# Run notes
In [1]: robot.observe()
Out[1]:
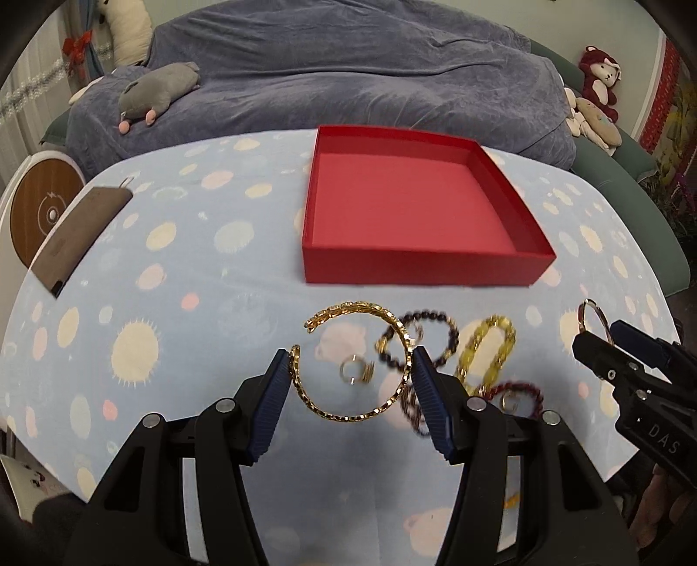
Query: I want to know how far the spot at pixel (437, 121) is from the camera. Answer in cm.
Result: 75.9cm
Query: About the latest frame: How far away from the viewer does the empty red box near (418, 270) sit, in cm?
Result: 21.6cm
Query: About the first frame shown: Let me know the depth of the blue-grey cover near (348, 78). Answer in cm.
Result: 80.2cm
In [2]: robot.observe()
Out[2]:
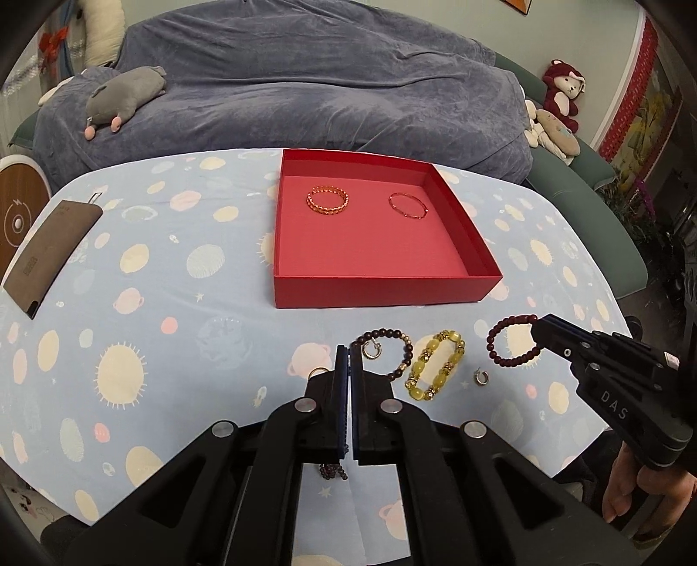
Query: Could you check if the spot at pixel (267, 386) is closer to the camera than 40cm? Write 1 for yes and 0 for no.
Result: 1
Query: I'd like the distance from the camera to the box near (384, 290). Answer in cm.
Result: 24.7cm
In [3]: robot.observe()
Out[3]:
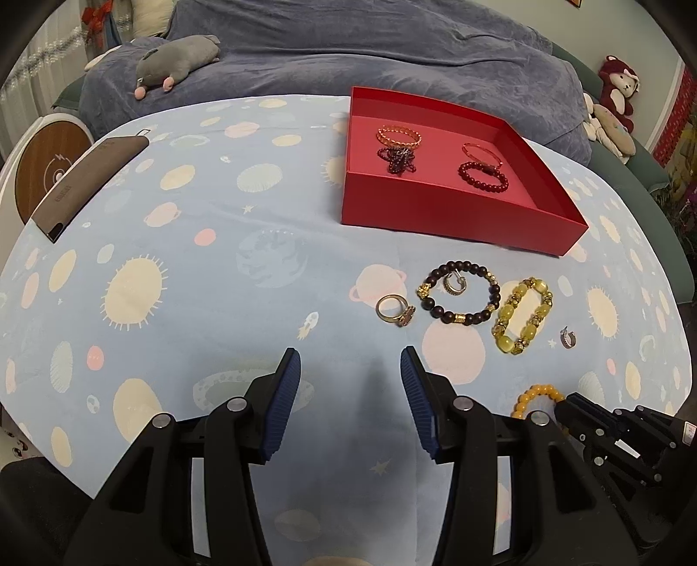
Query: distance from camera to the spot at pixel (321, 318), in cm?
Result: 16.7cm
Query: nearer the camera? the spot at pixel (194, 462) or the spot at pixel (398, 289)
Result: The spot at pixel (194, 462)
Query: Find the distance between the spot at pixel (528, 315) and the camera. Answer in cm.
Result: 18.3cm
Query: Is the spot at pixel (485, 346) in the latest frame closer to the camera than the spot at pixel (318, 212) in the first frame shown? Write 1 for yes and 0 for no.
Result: 1
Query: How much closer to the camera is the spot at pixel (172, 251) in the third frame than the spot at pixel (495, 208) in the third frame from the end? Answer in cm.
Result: 12.7cm
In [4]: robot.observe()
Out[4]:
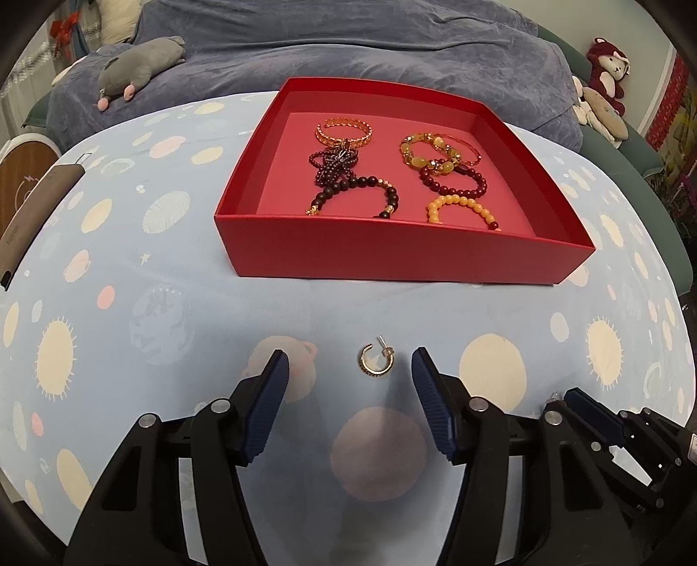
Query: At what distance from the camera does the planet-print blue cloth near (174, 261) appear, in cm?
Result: 15.3cm
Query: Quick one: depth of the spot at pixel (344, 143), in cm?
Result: 21.2cm
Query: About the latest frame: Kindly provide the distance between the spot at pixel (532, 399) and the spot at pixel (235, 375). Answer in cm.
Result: 17.6cm
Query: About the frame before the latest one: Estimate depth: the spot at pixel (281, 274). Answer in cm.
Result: 18.1cm
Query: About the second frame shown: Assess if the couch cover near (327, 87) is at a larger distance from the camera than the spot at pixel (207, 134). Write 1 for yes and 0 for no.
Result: 1
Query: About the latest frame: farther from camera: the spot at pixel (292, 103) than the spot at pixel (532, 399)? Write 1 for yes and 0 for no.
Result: 1
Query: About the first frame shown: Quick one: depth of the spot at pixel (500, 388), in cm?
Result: 18.5cm
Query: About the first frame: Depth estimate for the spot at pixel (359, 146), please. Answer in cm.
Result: 35.4cm
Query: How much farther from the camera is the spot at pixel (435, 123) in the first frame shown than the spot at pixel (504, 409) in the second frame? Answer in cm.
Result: 53.7cm
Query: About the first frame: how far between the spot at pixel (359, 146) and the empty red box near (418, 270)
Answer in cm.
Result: 23.7cm
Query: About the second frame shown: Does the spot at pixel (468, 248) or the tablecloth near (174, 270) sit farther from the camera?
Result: The spot at pixel (468, 248)
